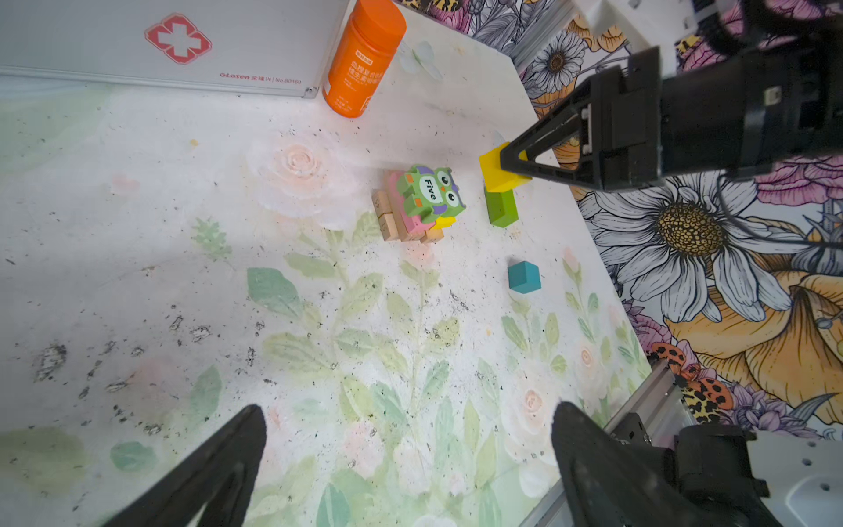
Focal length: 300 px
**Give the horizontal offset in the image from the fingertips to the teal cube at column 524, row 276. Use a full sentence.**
Taken left-right from the claw, the teal cube at column 524, row 276 is located 6.1 inches to the right.

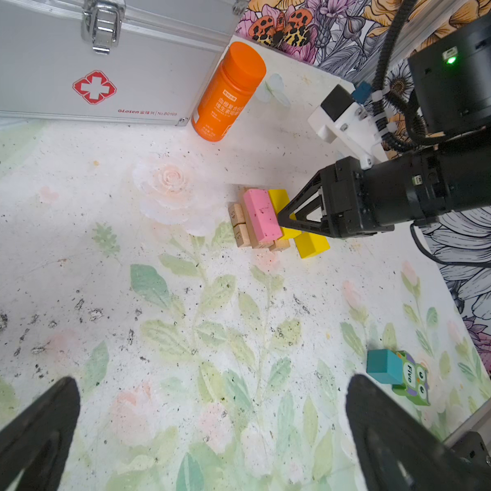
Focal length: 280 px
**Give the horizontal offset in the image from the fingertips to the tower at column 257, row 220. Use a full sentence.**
Taken left-right from the claw, the tower at column 257, row 220 is located 2.1 inches to the right.

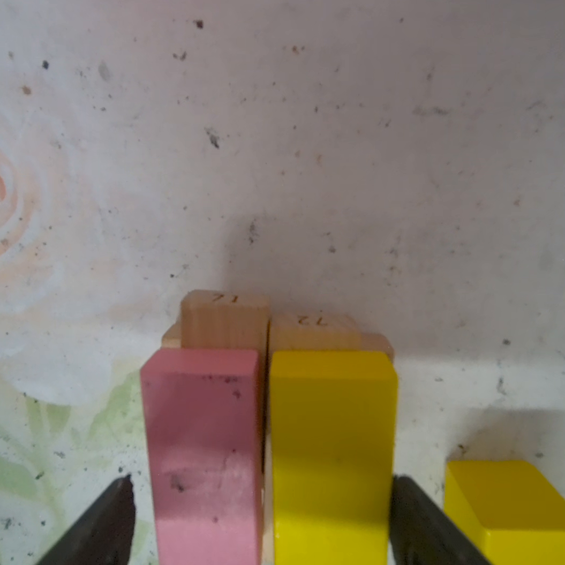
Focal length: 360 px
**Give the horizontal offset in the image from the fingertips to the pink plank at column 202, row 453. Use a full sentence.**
Taken left-right from the claw, the pink plank at column 202, row 453 is located 0.5 inches to the left.

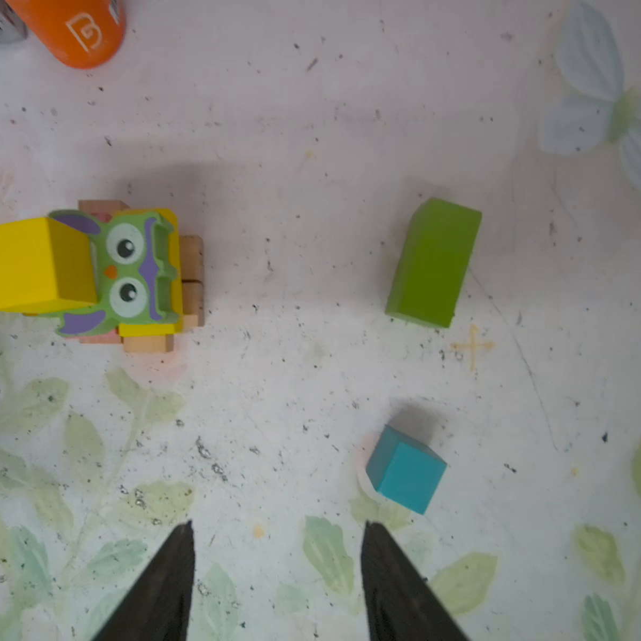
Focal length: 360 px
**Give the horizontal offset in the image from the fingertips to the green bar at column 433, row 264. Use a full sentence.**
Taken left-right from the claw, the green bar at column 433, row 264 is located 3.4 inches to the right.

